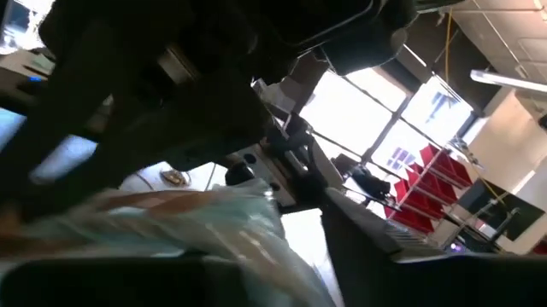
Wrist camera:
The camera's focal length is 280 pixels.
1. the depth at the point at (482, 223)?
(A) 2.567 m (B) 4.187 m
A
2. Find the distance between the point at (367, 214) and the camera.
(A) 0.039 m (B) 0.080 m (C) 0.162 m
B
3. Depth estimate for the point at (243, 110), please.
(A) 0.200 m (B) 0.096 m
B
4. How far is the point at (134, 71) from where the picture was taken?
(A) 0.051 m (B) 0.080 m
B
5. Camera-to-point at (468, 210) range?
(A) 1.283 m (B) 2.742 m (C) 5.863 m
B
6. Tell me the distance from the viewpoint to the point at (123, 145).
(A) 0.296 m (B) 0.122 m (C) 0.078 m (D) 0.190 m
C
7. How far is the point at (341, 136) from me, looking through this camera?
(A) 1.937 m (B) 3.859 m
B
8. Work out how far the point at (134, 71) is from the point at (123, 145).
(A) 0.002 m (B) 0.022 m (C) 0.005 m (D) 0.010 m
B
